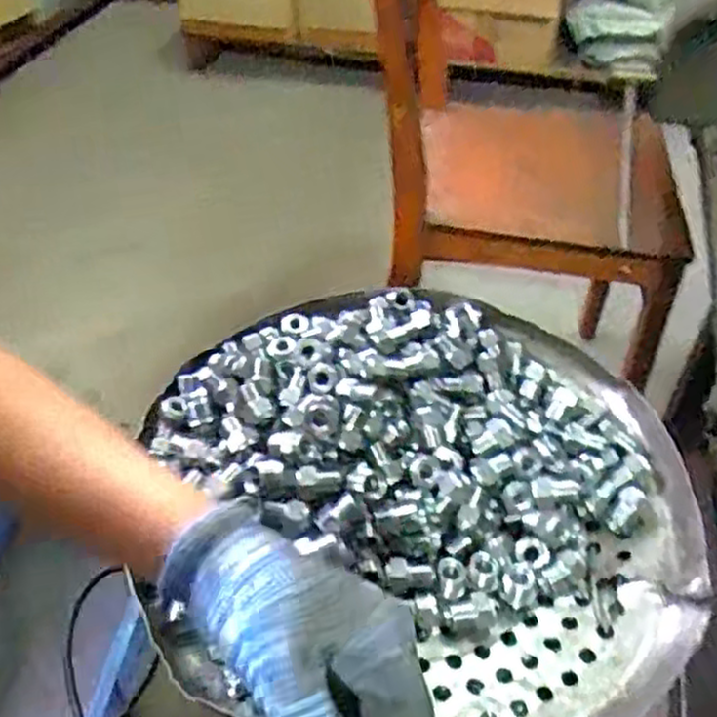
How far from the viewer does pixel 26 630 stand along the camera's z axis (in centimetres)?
99.7

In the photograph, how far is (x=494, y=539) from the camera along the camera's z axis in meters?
0.522

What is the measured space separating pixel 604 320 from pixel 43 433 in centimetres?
125.3

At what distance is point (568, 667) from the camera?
0.482 meters

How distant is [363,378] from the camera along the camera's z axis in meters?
0.541

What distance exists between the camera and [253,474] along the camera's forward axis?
0.489m

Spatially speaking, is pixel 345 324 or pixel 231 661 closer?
pixel 231 661

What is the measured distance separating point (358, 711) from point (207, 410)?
0.295 metres

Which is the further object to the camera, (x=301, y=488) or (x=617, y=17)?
(x=617, y=17)

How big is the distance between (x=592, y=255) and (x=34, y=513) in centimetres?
79.2

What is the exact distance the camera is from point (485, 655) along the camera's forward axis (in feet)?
1.597

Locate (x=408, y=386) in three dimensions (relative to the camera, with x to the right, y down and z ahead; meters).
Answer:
(0.036, 0.020, 0.564)

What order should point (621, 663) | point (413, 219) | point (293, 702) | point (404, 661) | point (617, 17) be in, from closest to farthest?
point (293, 702)
point (404, 661)
point (621, 663)
point (413, 219)
point (617, 17)

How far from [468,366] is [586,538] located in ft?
0.480

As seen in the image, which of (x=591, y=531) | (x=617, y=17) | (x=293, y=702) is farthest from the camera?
(x=617, y=17)

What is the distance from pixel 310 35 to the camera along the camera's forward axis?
7.003ft

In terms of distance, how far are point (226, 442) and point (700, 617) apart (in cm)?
31.4

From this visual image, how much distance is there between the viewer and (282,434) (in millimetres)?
505

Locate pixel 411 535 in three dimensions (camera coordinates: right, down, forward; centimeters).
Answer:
(3.3, 11.3, 49.9)

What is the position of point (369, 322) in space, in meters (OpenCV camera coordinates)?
(0.008, -0.029, 0.623)

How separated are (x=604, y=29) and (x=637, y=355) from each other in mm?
1326

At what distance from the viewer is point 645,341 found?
3.424ft

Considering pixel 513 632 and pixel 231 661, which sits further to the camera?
pixel 513 632
